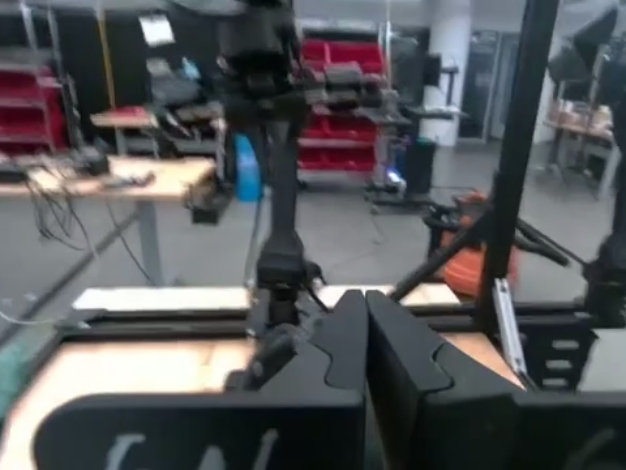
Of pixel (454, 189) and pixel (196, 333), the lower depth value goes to pixel (196, 333).
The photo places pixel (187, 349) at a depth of 70.5 cm.
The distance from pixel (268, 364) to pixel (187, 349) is 28.4 cm.
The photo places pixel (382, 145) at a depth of 440.9 cm.
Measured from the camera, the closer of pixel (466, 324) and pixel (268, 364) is pixel (268, 364).
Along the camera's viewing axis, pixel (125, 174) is 210.6 cm out.
